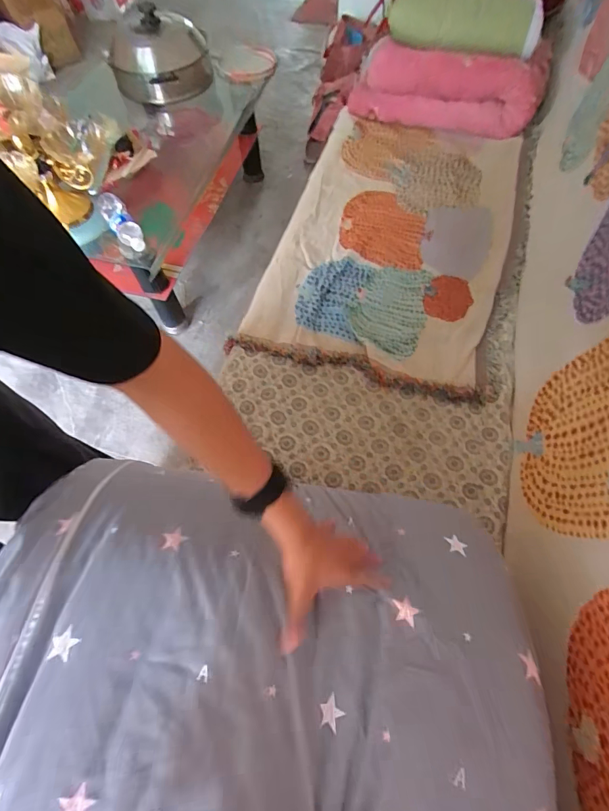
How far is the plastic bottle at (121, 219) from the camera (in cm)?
105.2
